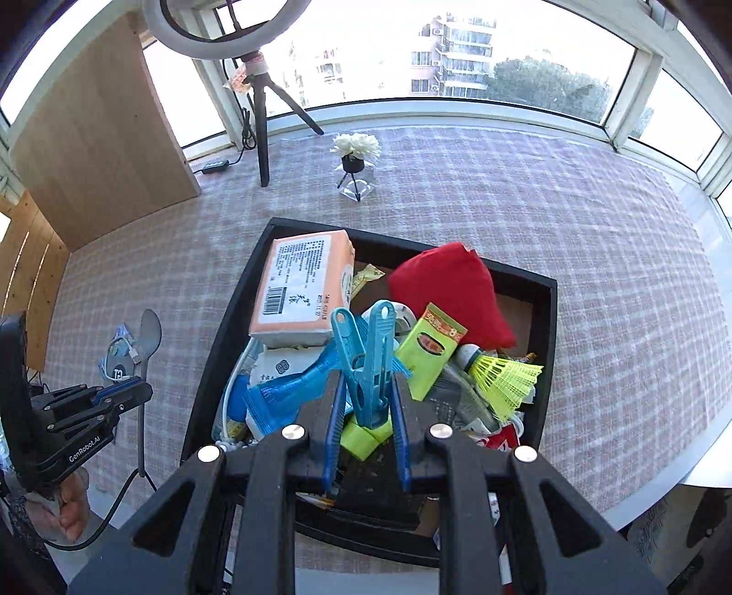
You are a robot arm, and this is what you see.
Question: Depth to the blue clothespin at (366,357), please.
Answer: 11.3 cm

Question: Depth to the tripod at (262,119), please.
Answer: 33.4 cm

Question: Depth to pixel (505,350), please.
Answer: 29.0 cm

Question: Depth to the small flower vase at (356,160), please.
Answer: 33.2 cm

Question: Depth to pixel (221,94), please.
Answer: 33.8 cm

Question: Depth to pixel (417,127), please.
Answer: 43.8 cm

